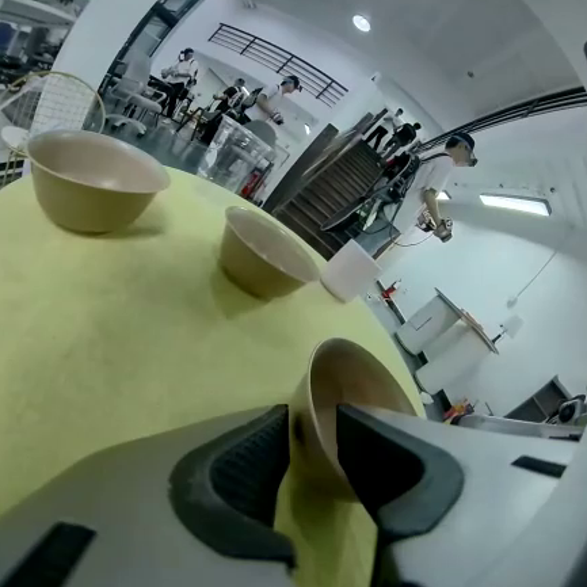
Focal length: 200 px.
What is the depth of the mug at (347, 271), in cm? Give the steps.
Actual size ≈ 8.5 cm
Edge pixels: (333, 257), (367, 291)
Size in the image = √((367 - 333)² + (291 - 257)²) = 48 px
Distance from the camera = focal length · actual size / size in the image = 200 · 8.5 / 48 = 35.4 cm
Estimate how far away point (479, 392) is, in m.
1.491
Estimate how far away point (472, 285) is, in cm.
230.4
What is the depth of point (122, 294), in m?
0.100
